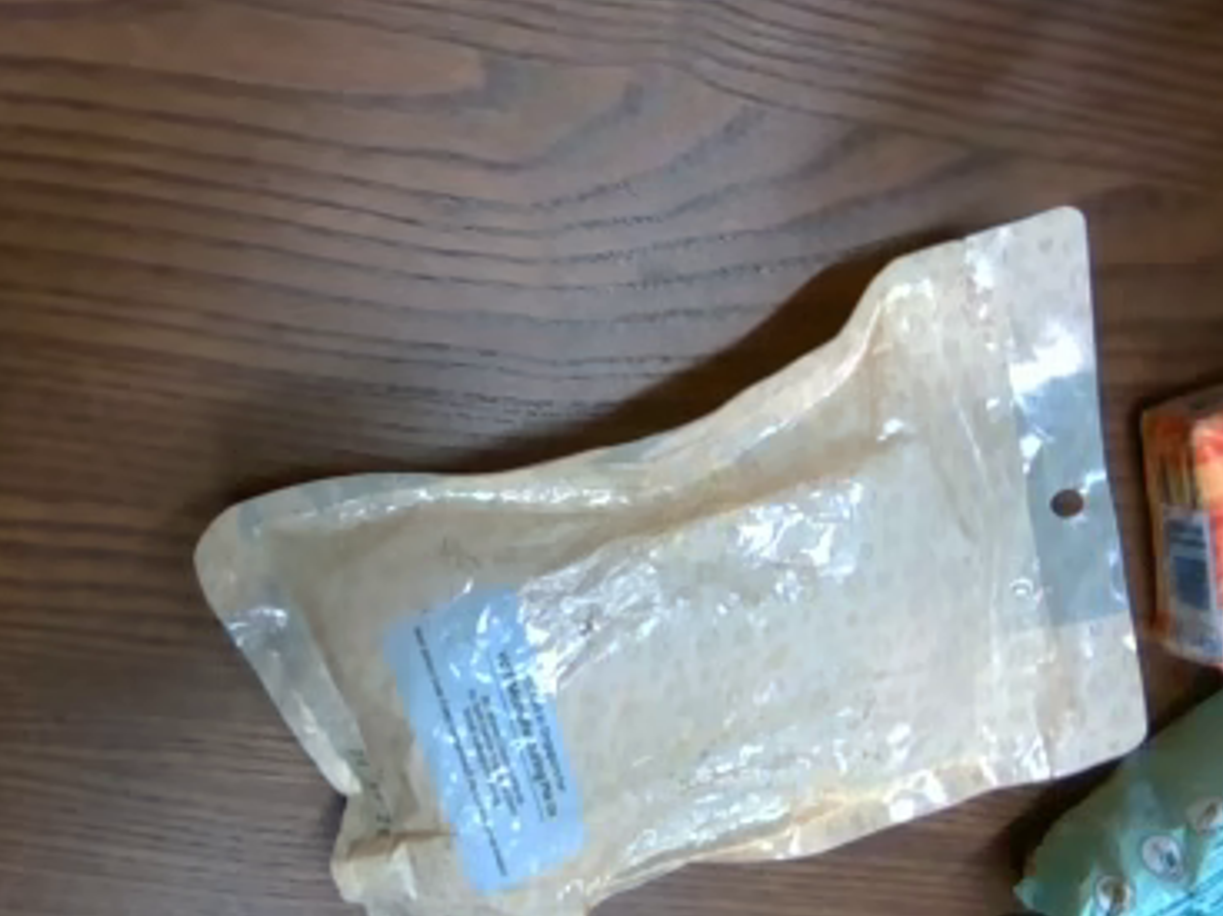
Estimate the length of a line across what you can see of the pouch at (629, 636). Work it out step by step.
Real size ≈ 22.2 cm
Edge pixels: (304, 747), (1105, 475)
Size in the image = √((1105 − 304)² + (747 − 475)²) = 846 px
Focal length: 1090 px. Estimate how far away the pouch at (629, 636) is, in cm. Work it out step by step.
Distance from the camera = focal length × real size ÷ size in the image = 1090 × 22.2 ÷ 846 = 28.6 cm
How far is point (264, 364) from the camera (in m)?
0.27
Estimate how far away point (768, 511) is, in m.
0.26
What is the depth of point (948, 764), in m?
0.30
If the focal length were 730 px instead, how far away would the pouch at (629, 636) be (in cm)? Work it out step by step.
Distance from the camera = focal length × real size ÷ size in the image = 730 × 22.2 ÷ 846 = 19.2 cm
